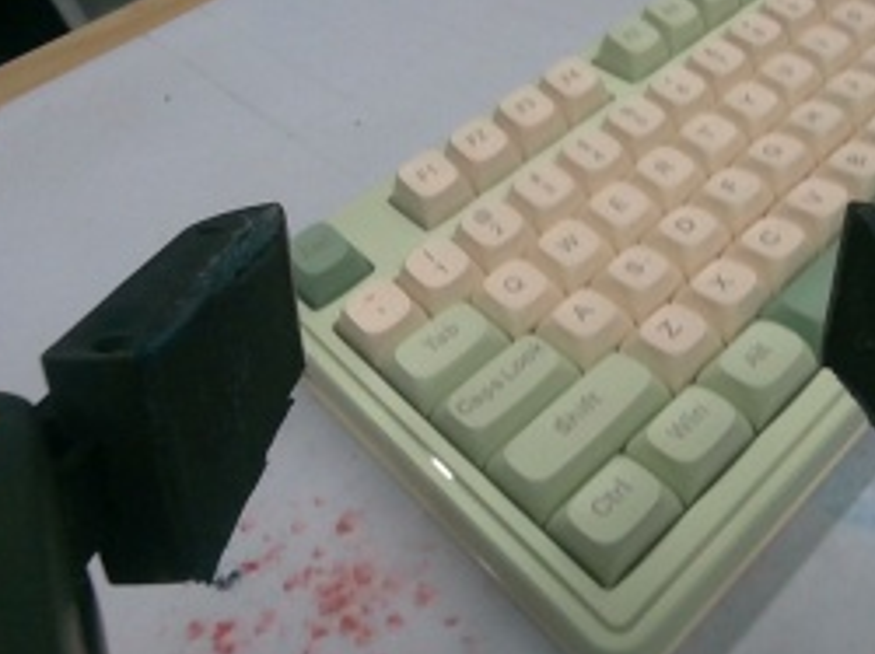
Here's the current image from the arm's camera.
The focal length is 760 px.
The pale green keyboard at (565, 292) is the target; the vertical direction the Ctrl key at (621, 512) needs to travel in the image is up.
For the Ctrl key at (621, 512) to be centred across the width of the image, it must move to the left.
